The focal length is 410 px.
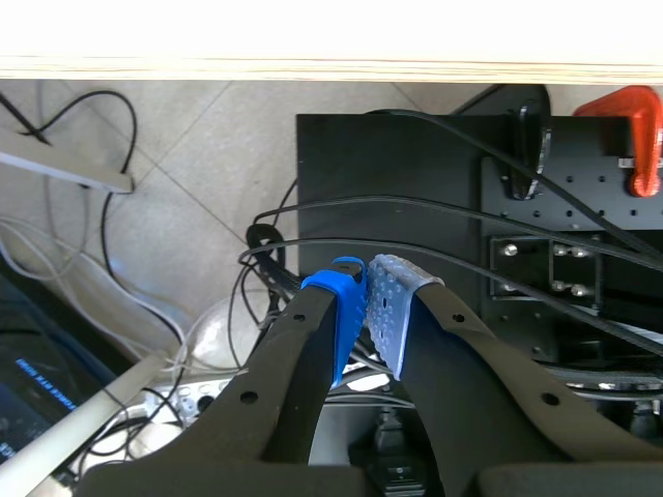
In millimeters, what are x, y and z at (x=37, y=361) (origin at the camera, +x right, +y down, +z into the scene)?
(-558, 198, 758)

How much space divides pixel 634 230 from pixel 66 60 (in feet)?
1.427

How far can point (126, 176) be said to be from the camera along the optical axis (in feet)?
2.750

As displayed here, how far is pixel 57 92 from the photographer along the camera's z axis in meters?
0.818

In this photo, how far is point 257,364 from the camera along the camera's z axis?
7.5 cm

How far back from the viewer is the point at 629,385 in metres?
0.320

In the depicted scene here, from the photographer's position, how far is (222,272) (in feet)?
2.846

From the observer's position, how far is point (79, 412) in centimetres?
51.9

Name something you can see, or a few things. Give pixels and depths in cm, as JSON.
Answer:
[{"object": "black stand", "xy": [414, 186], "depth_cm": 35.8}]

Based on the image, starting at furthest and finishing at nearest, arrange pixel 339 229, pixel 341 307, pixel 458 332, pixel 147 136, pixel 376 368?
pixel 147 136 → pixel 339 229 → pixel 376 368 → pixel 341 307 → pixel 458 332

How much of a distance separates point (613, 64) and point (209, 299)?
83.8 centimetres

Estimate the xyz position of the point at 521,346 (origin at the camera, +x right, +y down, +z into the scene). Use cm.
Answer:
(16.8, 8.0, 36.3)

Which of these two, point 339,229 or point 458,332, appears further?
point 339,229

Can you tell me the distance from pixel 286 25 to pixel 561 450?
0.119m

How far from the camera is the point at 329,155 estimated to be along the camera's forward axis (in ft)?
1.163

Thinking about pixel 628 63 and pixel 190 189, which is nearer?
pixel 628 63

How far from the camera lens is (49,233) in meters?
0.836

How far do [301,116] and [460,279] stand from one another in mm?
201
